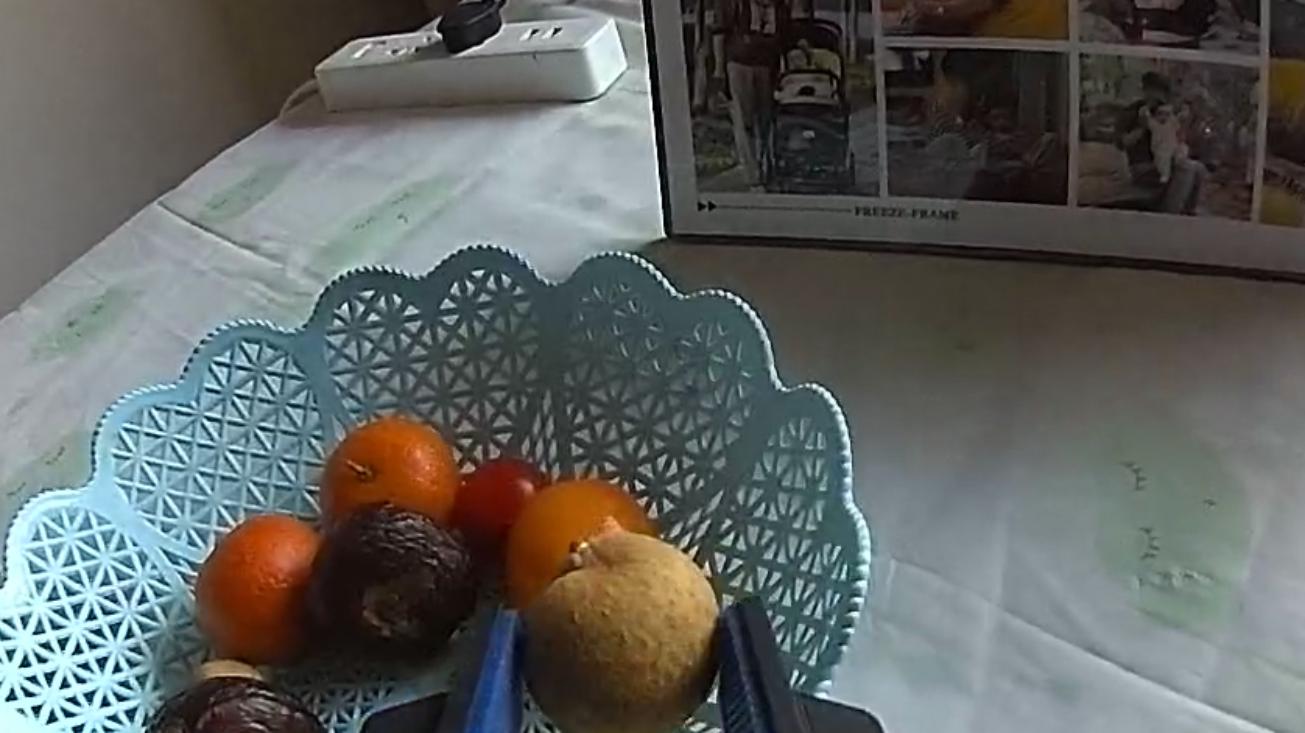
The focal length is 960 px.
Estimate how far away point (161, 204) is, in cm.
50.2
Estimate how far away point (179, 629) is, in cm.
23.9
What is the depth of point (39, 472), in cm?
33.1
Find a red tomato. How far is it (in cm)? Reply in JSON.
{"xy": [494, 491], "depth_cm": 24.2}
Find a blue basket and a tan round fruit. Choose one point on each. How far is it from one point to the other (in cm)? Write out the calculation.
Blue basket: at (633, 378), depth ≈ 25.1 cm
Tan round fruit: at (625, 624), depth ≈ 11.1 cm
Difference across the image ≈ 3.0 cm
Depth difference = 25.1 - 11.1 = 14.0 cm
Total distance = √(difference across the image² + depth difference²) = √(3.0² + 14.0²) = 14.3 cm
